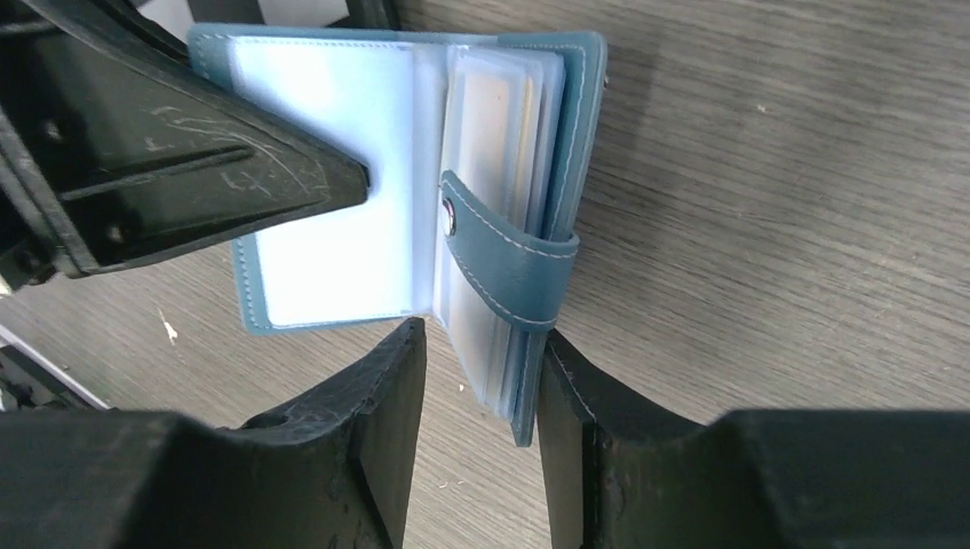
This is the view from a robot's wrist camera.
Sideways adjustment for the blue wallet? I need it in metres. 0.006 m left
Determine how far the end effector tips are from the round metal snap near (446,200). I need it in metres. 0.041 m
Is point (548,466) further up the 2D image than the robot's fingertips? no
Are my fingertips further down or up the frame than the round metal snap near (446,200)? down
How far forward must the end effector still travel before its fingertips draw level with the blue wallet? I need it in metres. 0.009 m
